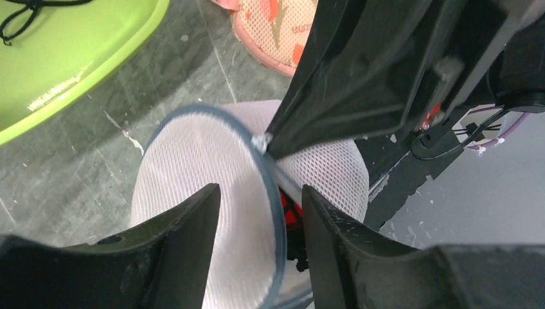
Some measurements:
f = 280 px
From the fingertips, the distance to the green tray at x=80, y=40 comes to 26.5 centimeters.
